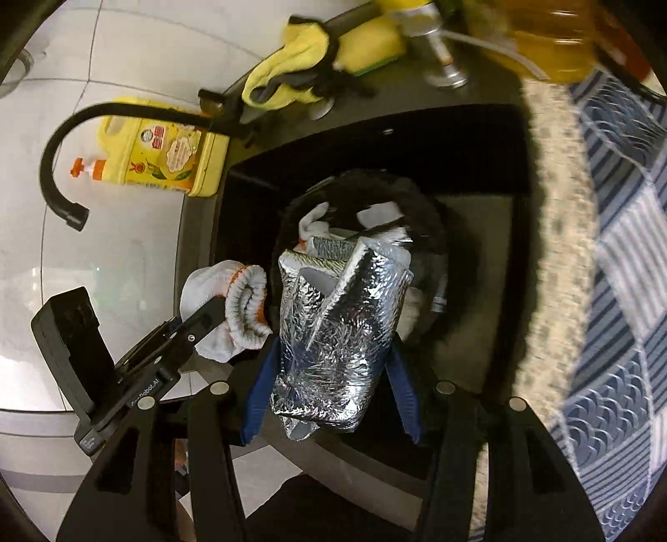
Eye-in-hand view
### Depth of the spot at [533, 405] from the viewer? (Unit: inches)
4.3 inches.

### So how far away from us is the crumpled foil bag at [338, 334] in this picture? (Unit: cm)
9.4 centimetres.

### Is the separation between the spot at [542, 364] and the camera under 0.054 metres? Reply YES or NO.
NO.

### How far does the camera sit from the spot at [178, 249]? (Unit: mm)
407 millimetres.

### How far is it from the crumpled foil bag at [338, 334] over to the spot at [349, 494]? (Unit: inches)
9.5 inches.

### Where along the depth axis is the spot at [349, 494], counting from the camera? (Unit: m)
0.203 metres.

